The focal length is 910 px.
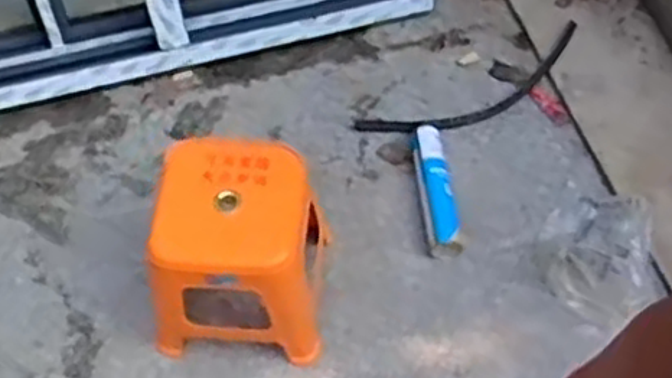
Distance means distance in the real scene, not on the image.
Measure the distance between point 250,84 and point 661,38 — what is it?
95.1 cm

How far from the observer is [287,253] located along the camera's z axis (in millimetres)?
1499

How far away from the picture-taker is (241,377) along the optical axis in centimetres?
167.3

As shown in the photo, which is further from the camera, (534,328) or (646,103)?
(646,103)

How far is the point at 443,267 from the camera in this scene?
5.783ft

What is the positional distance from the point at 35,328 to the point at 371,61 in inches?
36.13

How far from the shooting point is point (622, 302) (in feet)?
5.701

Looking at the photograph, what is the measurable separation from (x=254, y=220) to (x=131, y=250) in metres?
0.385

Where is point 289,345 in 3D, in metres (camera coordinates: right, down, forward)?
(-0.086, 0.287, 1.684)

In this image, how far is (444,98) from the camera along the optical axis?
202.6 centimetres

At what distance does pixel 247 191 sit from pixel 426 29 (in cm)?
77.1

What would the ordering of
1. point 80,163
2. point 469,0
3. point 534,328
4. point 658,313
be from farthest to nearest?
1. point 469,0
2. point 80,163
3. point 534,328
4. point 658,313

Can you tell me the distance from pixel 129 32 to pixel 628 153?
111.6 cm

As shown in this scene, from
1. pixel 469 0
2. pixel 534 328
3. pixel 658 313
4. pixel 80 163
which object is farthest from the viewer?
pixel 469 0

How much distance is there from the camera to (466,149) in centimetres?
193.5

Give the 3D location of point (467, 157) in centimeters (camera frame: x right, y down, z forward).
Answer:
(28.0, -6.6, 192.2)

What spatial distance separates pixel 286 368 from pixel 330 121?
0.569 metres

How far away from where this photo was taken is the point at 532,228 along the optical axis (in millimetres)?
1831

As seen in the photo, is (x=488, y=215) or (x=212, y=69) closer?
(x=488, y=215)

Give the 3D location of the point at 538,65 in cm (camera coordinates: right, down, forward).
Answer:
(46.7, -28.4, 207.2)

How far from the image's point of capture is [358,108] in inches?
79.14

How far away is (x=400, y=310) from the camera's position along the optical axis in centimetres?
173.9

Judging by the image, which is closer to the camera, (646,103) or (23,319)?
(23,319)
